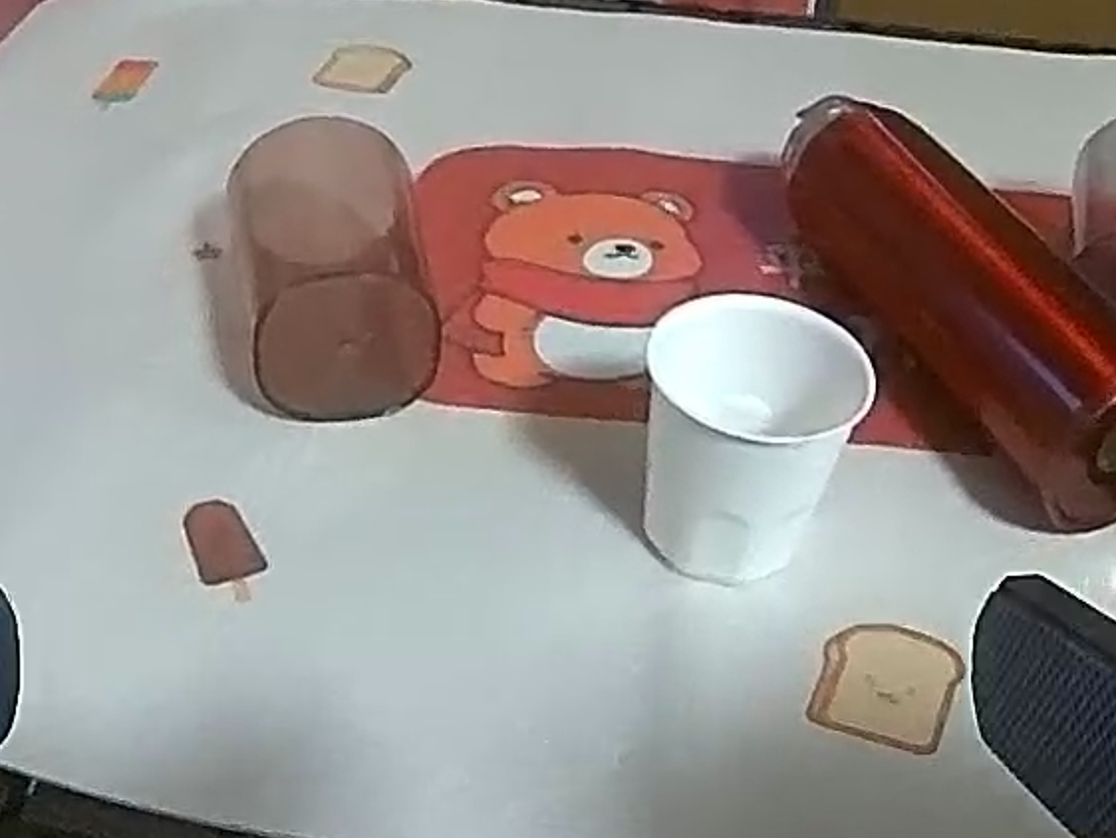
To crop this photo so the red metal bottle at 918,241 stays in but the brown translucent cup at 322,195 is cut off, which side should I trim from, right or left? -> left
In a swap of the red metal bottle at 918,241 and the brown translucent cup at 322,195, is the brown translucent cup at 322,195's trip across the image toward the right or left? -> right
